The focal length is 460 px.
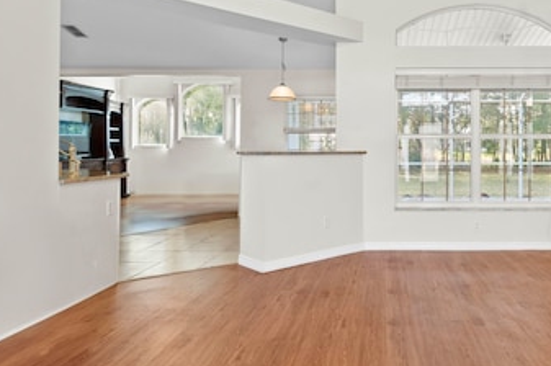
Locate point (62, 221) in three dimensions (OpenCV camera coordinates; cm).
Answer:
(-147, 25, 356)

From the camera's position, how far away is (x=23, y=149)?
3.22 metres

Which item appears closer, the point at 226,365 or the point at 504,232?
the point at 226,365

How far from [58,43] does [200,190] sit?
26.2 ft

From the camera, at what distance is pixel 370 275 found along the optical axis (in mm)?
4178

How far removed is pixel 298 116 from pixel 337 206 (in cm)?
498

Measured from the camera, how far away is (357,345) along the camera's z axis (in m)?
2.71

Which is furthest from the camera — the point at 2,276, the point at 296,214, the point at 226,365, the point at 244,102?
the point at 244,102

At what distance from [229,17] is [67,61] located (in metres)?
6.62

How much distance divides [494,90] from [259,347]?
394cm

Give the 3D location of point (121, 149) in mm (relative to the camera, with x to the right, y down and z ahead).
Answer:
(-3262, -777, 10616)

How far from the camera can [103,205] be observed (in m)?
3.99

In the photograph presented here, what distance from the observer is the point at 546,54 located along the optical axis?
4.69 m

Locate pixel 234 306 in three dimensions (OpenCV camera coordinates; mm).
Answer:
(-268, 889, 3520)

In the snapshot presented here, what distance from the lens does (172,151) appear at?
453 inches

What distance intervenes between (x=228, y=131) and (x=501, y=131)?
23.8ft

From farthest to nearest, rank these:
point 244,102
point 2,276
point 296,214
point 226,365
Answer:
1. point 244,102
2. point 296,214
3. point 2,276
4. point 226,365

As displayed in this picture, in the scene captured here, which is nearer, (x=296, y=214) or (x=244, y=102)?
(x=296, y=214)

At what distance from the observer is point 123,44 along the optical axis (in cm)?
901

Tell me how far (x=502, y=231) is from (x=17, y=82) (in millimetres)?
4741

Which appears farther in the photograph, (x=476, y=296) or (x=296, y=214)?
(x=296, y=214)

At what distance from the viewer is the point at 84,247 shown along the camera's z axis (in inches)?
149

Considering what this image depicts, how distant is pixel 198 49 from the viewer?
8981 millimetres
